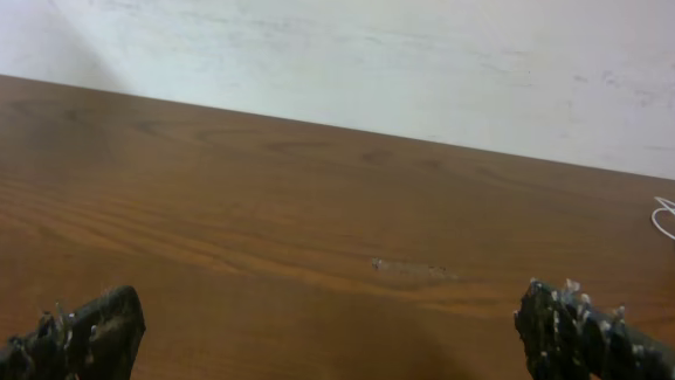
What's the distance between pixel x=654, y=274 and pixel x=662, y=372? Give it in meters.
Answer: 0.44 meters
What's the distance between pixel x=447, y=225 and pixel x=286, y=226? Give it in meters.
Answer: 0.18 meters
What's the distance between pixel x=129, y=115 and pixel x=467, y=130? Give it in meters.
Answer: 0.52 meters
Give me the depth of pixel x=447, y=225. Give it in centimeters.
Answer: 43 centimeters
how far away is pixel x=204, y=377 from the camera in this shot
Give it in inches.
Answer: 10 inches
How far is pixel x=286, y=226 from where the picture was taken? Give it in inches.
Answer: 15 inches
